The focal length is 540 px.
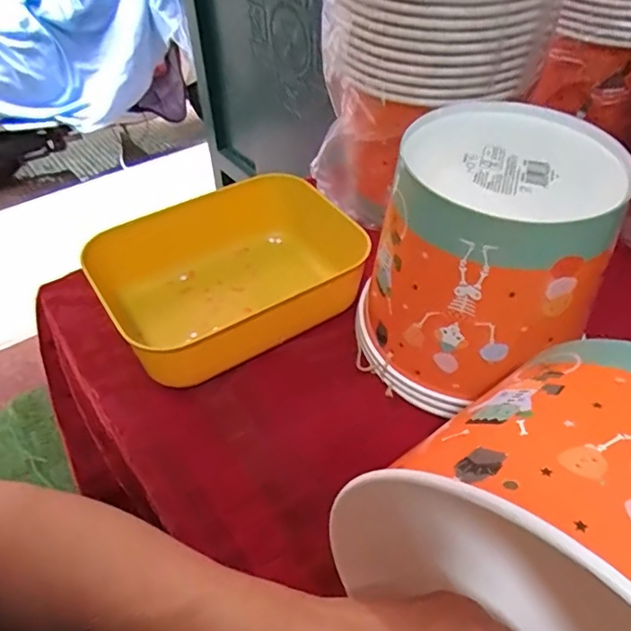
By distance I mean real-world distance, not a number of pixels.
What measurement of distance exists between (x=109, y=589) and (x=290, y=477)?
0.122 m

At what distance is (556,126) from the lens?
13.63 inches

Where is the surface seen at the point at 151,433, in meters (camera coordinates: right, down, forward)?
(-0.111, 0.080, 0.368)

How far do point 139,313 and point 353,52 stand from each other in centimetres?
26.3

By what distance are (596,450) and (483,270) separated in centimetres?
12.8

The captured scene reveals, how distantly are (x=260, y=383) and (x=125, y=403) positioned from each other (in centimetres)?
9.6

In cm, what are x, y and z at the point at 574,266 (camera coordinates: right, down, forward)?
(13.8, -2.6, 28.6)

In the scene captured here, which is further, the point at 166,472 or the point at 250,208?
the point at 250,208

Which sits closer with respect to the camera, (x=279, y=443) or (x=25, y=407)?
(x=279, y=443)

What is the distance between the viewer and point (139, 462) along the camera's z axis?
14.09 inches

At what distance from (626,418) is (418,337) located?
0.153 m

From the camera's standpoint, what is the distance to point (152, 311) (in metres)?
0.453

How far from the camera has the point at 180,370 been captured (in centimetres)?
36.4

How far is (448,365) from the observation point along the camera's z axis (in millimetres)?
338

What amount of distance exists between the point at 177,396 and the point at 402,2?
0.307m

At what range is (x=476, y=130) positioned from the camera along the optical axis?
0.347 m

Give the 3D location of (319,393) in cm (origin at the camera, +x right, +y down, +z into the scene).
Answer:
(0.3, 5.5, 38.0)

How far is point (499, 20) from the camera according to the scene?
362 mm

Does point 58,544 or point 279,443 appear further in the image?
point 279,443

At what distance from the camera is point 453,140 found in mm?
338

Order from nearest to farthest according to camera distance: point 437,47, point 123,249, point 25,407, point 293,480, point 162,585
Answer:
point 162,585 → point 293,480 → point 437,47 → point 123,249 → point 25,407

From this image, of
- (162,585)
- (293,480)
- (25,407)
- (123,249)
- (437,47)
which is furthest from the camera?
(25,407)

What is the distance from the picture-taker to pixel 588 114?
1.744ft
